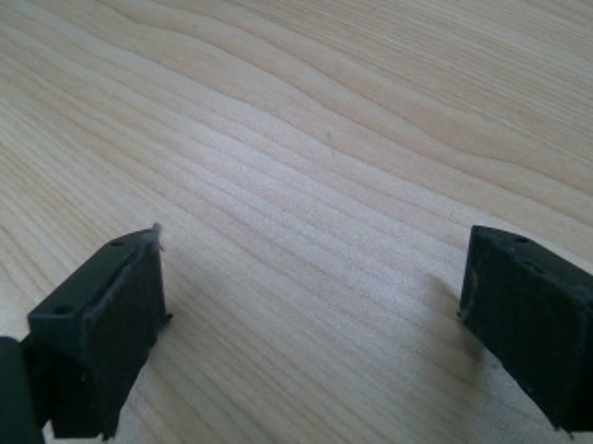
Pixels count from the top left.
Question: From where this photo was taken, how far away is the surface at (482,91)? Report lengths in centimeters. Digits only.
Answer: 16.7

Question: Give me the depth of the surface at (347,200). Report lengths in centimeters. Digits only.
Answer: 14.2

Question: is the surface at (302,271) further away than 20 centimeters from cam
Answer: nope

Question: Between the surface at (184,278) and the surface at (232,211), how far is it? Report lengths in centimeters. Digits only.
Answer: 2.8

